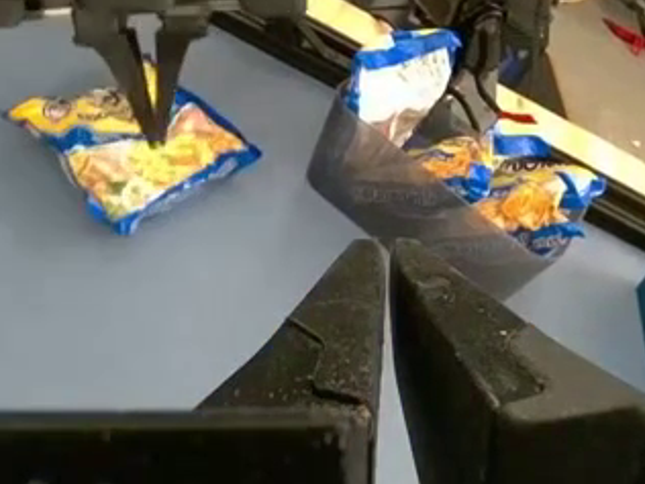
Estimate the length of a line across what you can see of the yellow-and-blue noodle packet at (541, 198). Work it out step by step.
Real size ≈ 7.0 cm
Edge pixels: (494, 169), (579, 222)
Apparent size = sqrt((579 - 494)^2 + (222 - 169)^2) = 100 px
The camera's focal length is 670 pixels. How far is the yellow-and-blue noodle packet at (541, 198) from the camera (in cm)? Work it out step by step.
Depth = focal length * real size / apparent size = 670 * 7.0 / 100 = 46.9 cm
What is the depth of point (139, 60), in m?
0.38
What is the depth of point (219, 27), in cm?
61.7
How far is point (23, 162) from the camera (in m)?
0.41
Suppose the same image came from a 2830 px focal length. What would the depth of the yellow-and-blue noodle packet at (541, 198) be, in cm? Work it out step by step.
Depth = focal length * real size / apparent size = 2830 * 7.0 / 100 = 198.1 cm
